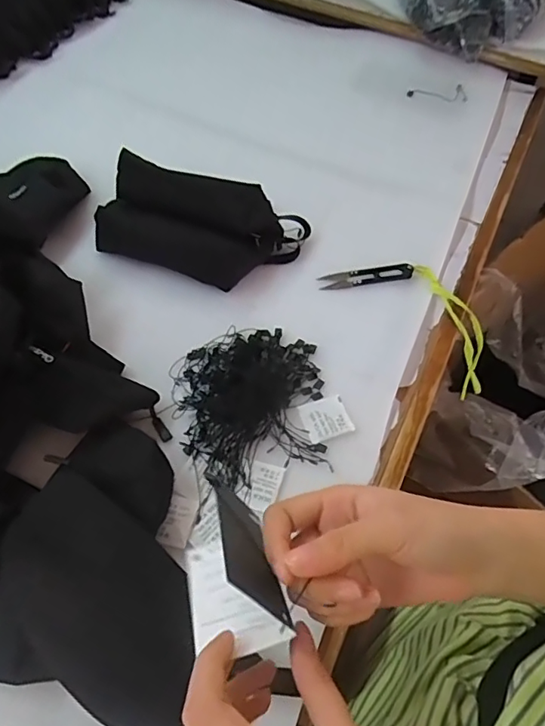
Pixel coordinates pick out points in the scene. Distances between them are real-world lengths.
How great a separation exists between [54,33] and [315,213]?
50.5cm

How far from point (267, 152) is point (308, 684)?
0.60 meters

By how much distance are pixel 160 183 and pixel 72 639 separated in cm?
41.6

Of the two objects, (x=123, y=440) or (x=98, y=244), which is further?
(x=98, y=244)

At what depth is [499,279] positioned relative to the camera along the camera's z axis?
0.83 metres

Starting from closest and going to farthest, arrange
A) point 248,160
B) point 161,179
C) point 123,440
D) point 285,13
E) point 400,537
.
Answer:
point 400,537
point 123,440
point 161,179
point 248,160
point 285,13

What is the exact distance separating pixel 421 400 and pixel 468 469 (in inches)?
7.56

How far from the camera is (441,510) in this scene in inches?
11.38

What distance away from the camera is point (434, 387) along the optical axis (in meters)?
0.51

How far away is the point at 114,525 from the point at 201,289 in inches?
10.42

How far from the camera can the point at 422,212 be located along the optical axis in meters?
0.63

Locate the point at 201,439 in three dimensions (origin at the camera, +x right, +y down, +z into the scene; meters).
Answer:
(-0.061, 0.066, 0.462)

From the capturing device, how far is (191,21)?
0.83 metres

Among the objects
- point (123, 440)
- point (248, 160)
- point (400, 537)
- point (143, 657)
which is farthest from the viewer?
point (248, 160)

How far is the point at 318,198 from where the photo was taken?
2.156 feet

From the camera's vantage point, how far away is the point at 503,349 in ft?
2.99

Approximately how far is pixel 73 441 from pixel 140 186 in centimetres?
27.7

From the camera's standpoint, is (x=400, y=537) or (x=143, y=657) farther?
(x=143, y=657)

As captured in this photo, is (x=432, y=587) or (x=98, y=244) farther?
(x=98, y=244)

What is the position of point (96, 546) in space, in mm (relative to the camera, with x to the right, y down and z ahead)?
(-122, 128, 370)

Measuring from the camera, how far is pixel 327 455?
464mm

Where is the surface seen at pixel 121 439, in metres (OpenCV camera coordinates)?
(-0.123, 0.063, 0.436)

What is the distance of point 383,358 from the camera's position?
0.53m
